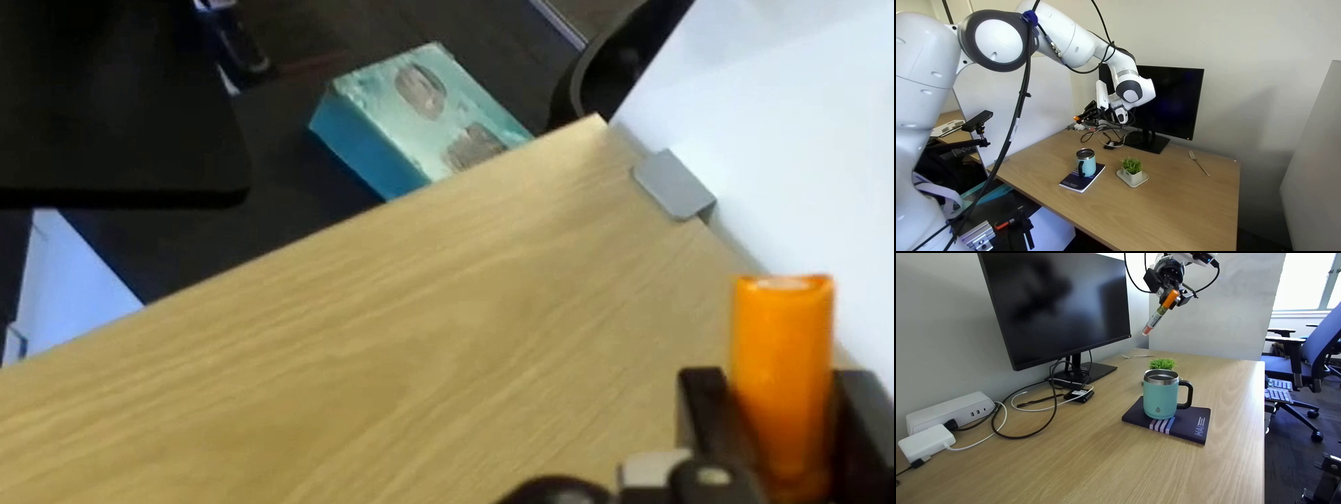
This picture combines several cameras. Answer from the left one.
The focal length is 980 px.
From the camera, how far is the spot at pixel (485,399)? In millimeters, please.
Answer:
The depth is 527 millimeters.
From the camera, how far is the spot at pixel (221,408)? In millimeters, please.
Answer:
The depth is 467 millimeters.
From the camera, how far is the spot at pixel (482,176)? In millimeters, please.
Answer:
The depth is 655 millimeters.
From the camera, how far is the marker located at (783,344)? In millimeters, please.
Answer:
The depth is 150 millimeters.
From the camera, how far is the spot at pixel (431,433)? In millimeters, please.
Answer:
The depth is 499 millimeters.
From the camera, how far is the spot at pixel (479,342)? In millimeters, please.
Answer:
The depth is 554 millimeters.
